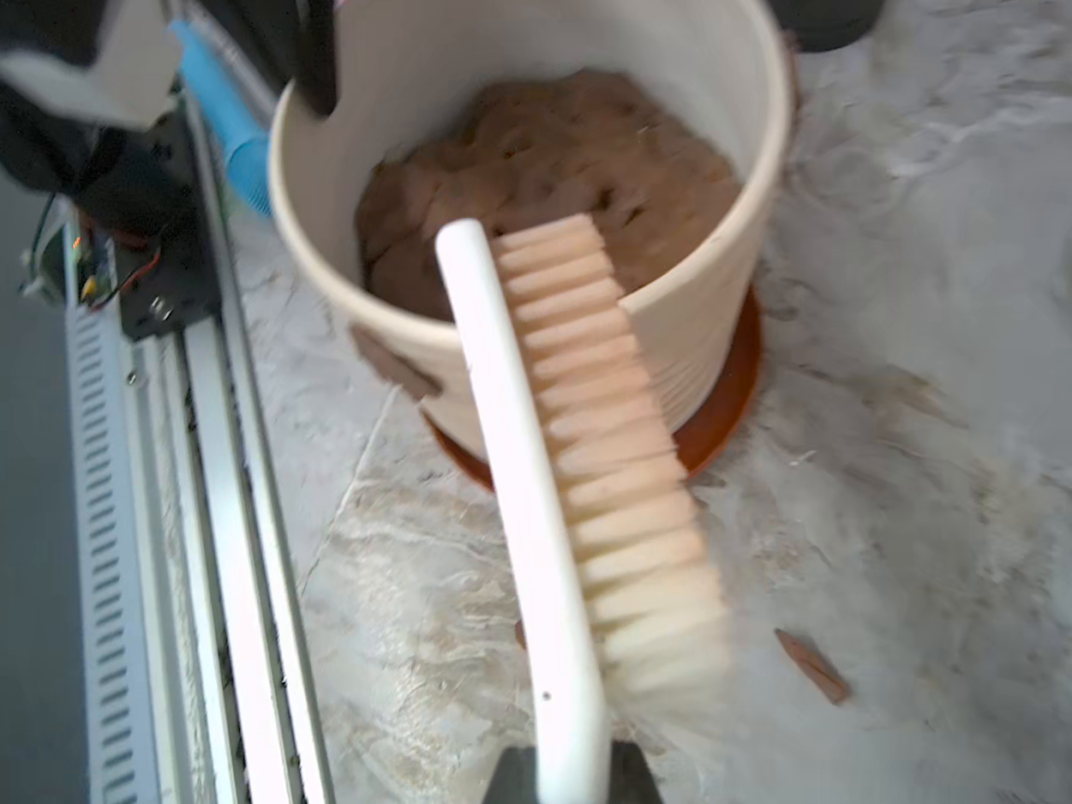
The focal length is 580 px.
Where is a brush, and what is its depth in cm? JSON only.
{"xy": [553, 306], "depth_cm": 11.1}
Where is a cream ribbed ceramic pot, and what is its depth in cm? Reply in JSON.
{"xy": [491, 9], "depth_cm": 26.7}
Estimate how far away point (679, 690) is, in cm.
7.9
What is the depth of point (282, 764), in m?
0.314
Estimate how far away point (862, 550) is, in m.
0.314
